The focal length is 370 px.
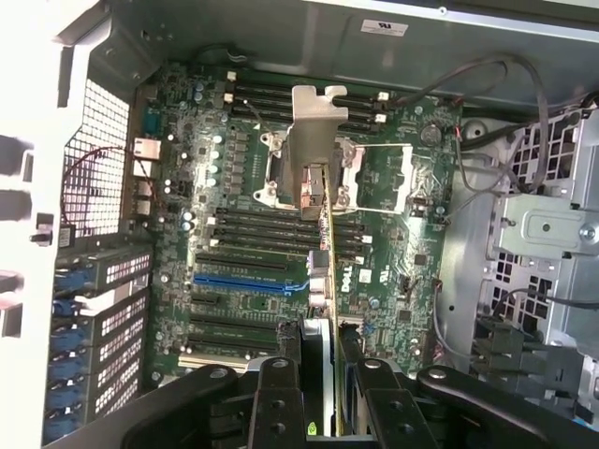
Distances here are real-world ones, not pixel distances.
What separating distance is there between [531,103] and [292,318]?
0.311 metres

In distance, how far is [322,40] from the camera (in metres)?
0.282

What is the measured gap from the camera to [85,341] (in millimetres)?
257

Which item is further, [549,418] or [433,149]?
[433,149]

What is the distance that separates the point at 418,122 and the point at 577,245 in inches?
6.86

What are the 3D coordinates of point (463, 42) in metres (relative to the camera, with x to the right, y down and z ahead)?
(0.115, -0.130, 0.253)

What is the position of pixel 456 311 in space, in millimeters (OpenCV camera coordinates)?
(168, 87, 391)

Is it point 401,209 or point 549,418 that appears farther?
point 401,209

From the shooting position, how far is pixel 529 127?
14.11 inches

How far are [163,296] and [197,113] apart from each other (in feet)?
0.601

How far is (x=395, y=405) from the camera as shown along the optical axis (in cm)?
8.4

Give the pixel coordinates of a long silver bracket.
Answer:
(314,141)

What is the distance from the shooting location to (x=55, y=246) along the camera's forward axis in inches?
8.41

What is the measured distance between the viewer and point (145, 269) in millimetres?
347

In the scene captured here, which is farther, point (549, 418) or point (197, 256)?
point (197, 256)

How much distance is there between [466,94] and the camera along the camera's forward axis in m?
0.350

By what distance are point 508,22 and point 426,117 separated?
0.146 m

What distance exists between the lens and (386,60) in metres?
0.303
